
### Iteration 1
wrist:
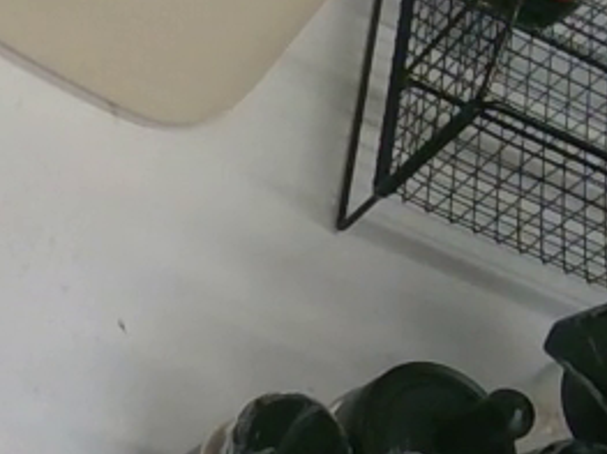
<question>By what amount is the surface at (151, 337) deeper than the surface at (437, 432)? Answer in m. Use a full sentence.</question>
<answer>From the viewpoint, the surface at (151, 337) is farther than the surface at (437, 432) by approximately 0.095 m.</answer>

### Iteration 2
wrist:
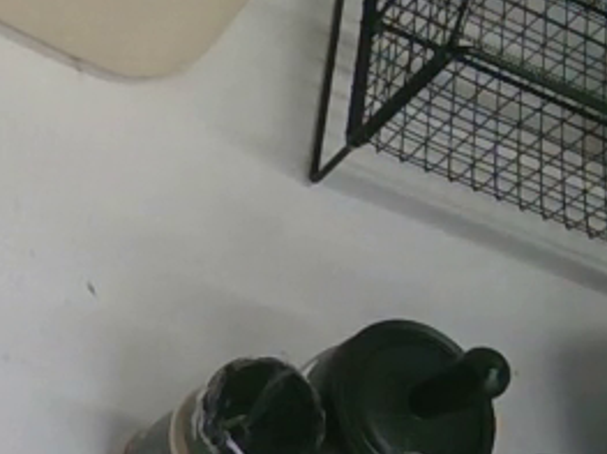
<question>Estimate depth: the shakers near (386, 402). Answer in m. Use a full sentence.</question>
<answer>As far as I can tell, the shakers near (386, 402) are 0.324 m from the camera.</answer>
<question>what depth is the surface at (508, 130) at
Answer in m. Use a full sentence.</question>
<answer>Measured from the camera, the surface at (508, 130) is 0.577 m away.</answer>
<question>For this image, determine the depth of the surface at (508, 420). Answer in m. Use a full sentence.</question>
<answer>The surface at (508, 420) is at a depth of 0.491 m.</answer>

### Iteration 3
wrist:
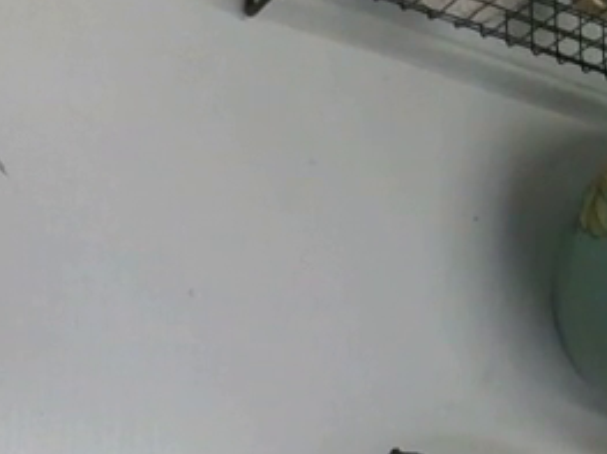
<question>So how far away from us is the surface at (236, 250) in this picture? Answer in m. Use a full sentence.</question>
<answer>The distance from the camera to the surface at (236, 250) is 0.413 m.</answer>
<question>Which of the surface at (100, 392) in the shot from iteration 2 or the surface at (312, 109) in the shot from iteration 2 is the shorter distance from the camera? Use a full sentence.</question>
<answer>Checking the surface at (100, 392) in the shot from iteration 2 against the surface at (312, 109) in the shot from iteration 2, the one with less depth is the surface at (100, 392) in the shot from iteration 2.</answer>

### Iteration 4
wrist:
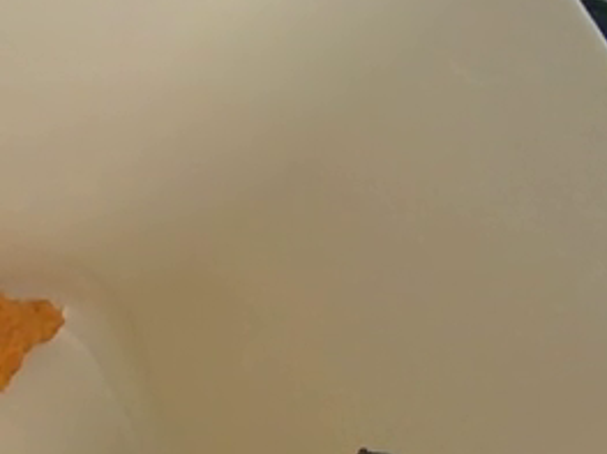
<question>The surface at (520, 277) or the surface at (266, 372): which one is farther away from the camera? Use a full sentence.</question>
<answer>Between the surface at (520, 277) and the surface at (266, 372), the greater distance from the camera belongs to the surface at (266, 372).</answer>

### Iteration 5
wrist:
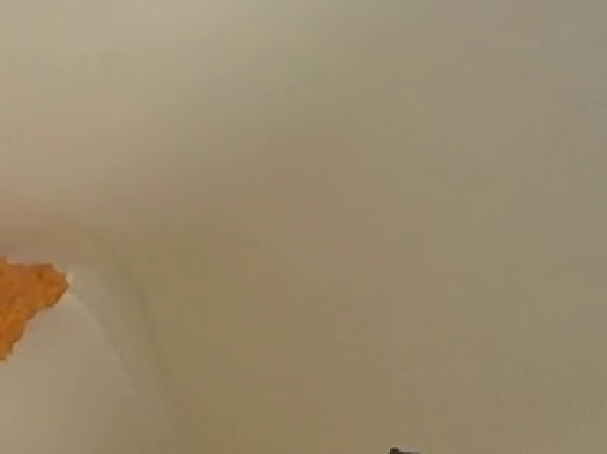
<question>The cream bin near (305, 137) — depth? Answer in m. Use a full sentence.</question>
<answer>The cream bin near (305, 137) is at a depth of 0.354 m.</answer>
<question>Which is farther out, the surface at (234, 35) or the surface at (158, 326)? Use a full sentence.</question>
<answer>From the camera's viewpoint, the farther of the surface at (234, 35) and the surface at (158, 326) is the surface at (158, 326).</answer>
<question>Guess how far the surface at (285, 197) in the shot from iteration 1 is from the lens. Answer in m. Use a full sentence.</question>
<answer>The range from the camera to the surface at (285, 197) in the shot from iteration 1 is 0.508 m.</answer>
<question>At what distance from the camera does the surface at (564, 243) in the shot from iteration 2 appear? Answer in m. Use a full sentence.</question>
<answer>The surface at (564, 243) in the shot from iteration 2 is at a depth of 0.560 m.</answer>
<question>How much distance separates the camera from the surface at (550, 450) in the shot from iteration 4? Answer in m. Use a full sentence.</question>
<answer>The distance from the camera to the surface at (550, 450) in the shot from iteration 4 is 0.319 m.</answer>
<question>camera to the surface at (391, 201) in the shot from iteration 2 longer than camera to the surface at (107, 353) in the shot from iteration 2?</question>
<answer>Yes</answer>
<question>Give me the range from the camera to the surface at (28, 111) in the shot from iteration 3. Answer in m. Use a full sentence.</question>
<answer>Along the camera's viewing axis, the surface at (28, 111) in the shot from iteration 3 is 0.389 m out.</answer>
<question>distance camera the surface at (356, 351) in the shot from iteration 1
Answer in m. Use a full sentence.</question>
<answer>The surface at (356, 351) in the shot from iteration 1 appears at a camera distance of 0.482 m.</answer>
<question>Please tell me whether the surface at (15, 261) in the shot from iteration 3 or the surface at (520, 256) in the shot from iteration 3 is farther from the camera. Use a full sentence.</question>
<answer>Depth comparison of the surface at (15, 261) in the shot from iteration 3 and the surface at (520, 256) in the shot from iteration 3: the farther is the surface at (520, 256) in the shot from iteration 3.</answer>
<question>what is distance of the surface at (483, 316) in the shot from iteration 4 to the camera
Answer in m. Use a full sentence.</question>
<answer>The depth of the surface at (483, 316) in the shot from iteration 4 is 0.339 m.</answer>
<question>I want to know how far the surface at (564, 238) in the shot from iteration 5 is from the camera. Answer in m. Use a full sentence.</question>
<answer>The distance from the camera to the surface at (564, 238) in the shot from iteration 5 is 0.299 m.</answer>
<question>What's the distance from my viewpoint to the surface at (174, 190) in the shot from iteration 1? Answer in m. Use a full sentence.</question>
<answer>Relative to the camera, the surface at (174, 190) in the shot from iteration 1 sits at a depth of 0.480 m.</answer>
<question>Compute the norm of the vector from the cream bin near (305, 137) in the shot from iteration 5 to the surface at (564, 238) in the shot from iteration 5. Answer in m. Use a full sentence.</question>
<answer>The distance of the cream bin near (305, 137) in the shot from iteration 5 from the surface at (564, 238) in the shot from iteration 5 is about 0.096 m.</answer>
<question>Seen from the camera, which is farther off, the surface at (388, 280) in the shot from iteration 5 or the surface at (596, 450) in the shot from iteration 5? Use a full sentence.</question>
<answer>Of the surface at (388, 280) in the shot from iteration 5 and the surface at (596, 450) in the shot from iteration 5, the camera is farther from the surface at (388, 280) in the shot from iteration 5.</answer>
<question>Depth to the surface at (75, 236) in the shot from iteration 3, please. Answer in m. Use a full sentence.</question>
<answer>The depth of the surface at (75, 236) in the shot from iteration 3 is 0.383 m.</answer>
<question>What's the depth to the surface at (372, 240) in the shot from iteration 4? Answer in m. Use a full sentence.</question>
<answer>The photo places the surface at (372, 240) in the shot from iteration 4 at a depth of 0.367 m.</answer>
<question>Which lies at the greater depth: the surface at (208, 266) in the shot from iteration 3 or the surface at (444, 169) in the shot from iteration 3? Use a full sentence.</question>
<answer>Depth comparison of the surface at (208, 266) in the shot from iteration 3 and the surface at (444, 169) in the shot from iteration 3: the farther is the surface at (444, 169) in the shot from iteration 3.</answer>
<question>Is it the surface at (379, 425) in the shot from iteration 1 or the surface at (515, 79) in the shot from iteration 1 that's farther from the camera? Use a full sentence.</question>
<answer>From the camera's viewpoint, the farther of the surface at (379, 425) in the shot from iteration 1 and the surface at (515, 79) in the shot from iteration 1 is the surface at (515, 79) in the shot from iteration 1.</answer>
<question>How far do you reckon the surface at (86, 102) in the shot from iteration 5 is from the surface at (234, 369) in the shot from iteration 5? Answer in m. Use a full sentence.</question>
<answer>The real-world distance between the surface at (86, 102) in the shot from iteration 5 and the surface at (234, 369) in the shot from iteration 5 is approximately 0.127 m.</answer>
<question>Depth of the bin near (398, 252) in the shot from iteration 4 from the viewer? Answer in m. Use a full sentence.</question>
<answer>The bin near (398, 252) in the shot from iteration 4 sits 0.360 m from the camera.</answer>
